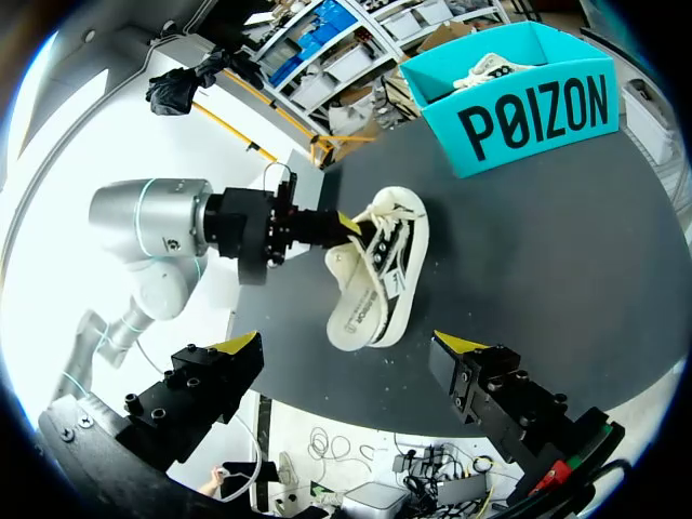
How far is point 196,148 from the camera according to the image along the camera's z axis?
1453 millimetres

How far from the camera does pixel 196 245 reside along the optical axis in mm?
217

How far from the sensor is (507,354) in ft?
0.214

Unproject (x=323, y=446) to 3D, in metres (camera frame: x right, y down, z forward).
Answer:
(-0.136, 1.172, 1.045)

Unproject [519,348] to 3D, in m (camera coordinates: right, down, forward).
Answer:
(0.206, 0.110, 0.196)

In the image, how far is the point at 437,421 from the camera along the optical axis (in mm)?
220

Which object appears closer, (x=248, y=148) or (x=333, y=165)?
(x=333, y=165)

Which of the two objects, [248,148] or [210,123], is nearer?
[248,148]

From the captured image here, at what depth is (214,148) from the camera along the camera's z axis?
1577 millimetres

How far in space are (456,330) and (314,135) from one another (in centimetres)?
222.3

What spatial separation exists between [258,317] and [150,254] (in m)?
0.448

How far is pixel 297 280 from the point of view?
554 mm

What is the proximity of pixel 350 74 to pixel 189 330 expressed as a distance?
8.125 ft

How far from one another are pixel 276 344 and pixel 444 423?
0.417 m

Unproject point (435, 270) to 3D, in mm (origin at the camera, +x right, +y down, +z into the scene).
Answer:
(134, 22, 324)

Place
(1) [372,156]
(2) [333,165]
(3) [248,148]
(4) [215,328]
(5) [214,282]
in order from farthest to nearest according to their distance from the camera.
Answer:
(5) [214,282] → (3) [248,148] → (4) [215,328] → (2) [333,165] → (1) [372,156]

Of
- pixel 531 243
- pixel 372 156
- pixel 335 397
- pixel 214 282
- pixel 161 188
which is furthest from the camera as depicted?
pixel 214 282

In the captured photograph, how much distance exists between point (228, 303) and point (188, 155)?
1248 mm

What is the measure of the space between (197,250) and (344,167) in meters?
0.524

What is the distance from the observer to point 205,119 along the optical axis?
1504 mm

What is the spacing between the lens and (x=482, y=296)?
0.258 meters

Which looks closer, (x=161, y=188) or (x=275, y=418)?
(x=161, y=188)

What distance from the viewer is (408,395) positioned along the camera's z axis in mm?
264
